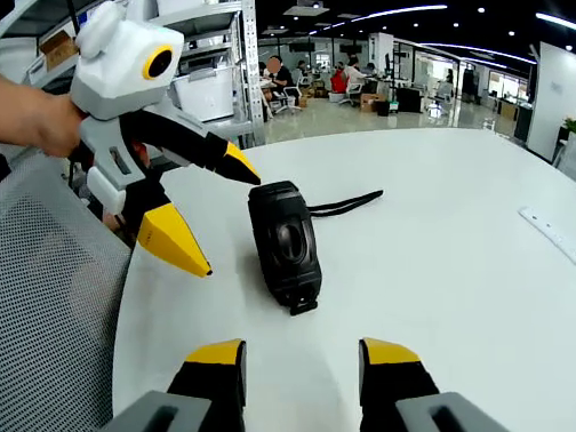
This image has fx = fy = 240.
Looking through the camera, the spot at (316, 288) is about 0.18 m away.
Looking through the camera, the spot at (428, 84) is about 4.29 m away.
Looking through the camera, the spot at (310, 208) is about 0.31 m away.
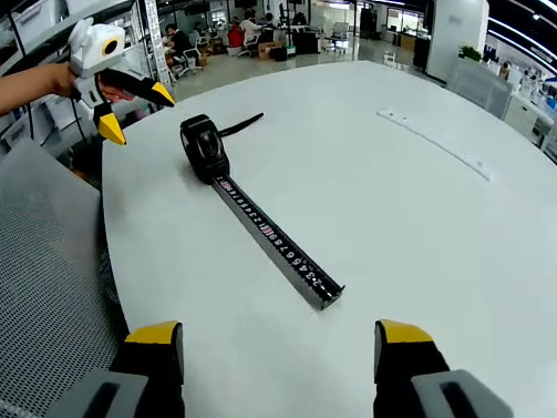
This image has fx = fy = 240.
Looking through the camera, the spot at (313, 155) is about 0.36 m away.
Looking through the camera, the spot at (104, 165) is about 0.41 m away.
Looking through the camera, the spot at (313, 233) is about 0.26 m away.
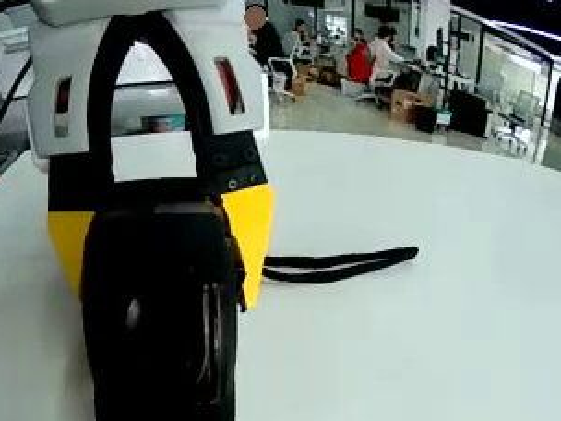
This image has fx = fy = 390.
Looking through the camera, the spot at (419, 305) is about 0.22 m away.
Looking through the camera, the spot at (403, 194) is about 0.38 m away.
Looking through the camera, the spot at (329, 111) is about 4.06 m away.
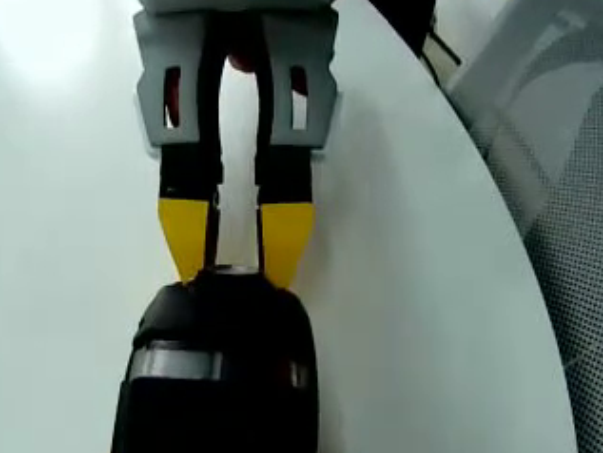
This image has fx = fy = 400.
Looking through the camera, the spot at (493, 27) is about 0.34 m away.
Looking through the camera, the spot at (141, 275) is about 0.19 m away.
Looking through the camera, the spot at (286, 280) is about 0.16 m away.
